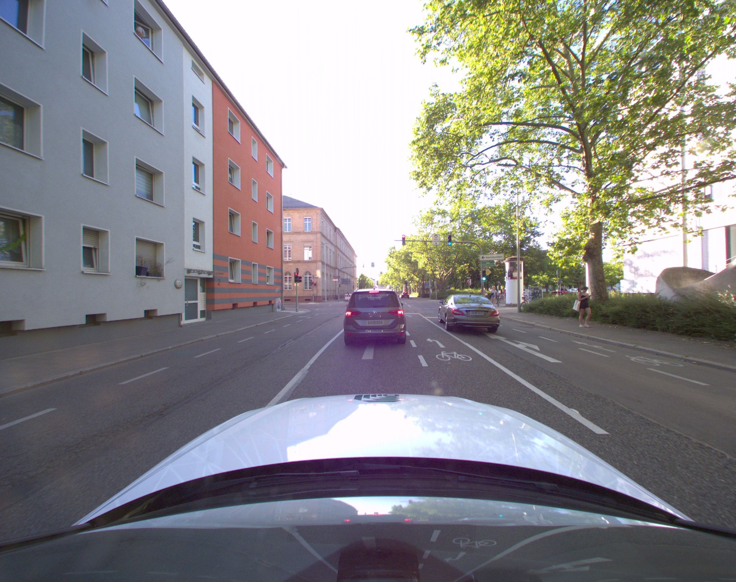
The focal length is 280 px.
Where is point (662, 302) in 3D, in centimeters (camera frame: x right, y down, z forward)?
(935, 43, 889)

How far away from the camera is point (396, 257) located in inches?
2607

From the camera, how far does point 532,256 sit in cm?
4173

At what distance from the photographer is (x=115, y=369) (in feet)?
19.4

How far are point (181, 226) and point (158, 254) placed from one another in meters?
1.62

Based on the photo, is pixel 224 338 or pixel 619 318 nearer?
pixel 224 338

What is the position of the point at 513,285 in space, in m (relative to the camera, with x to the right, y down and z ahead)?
(11.80, -0.31, 23.14)

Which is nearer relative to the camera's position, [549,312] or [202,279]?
[202,279]

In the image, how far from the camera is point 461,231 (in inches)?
1655

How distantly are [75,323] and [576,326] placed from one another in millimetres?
16622

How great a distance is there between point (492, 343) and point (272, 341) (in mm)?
6733

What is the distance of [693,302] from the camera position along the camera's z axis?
7889 millimetres

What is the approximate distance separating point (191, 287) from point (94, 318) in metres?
4.68

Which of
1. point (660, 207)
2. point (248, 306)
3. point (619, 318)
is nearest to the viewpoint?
point (619, 318)

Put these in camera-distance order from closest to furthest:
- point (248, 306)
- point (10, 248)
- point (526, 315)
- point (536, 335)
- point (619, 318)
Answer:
point (10, 248) → point (536, 335) → point (619, 318) → point (526, 315) → point (248, 306)

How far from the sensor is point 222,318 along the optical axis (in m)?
14.8

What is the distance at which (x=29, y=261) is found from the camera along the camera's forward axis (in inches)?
272

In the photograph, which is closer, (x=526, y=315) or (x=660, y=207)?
(x=660, y=207)

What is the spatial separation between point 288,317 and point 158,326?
7.79 m

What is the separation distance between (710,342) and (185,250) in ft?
58.6

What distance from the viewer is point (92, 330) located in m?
8.20

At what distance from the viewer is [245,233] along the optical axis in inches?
674

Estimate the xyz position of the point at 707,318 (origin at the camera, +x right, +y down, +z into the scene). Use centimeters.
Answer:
(911, 77, 750)
